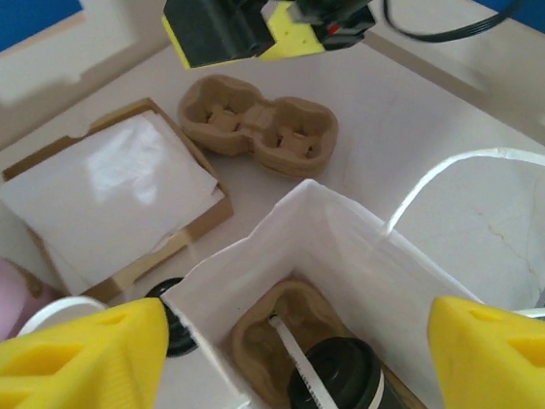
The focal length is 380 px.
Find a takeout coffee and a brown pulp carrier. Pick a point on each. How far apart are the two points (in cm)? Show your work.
Takeout coffee: pixel (334, 381), depth ≈ 31.3 cm
Brown pulp carrier: pixel (271, 332), depth ≈ 41.0 cm
Gap across the image ≈ 5.7 cm
Depth gap = 41.0 - 31.3 = 9.7 cm
Total distance = sqrt(gap across the image^2 + depth gap^2) = sqrt(5.7^2 + 9.7^2) = 11.3 cm
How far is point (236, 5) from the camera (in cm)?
19.7
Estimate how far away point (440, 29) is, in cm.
65.6
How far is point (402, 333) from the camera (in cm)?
30.9
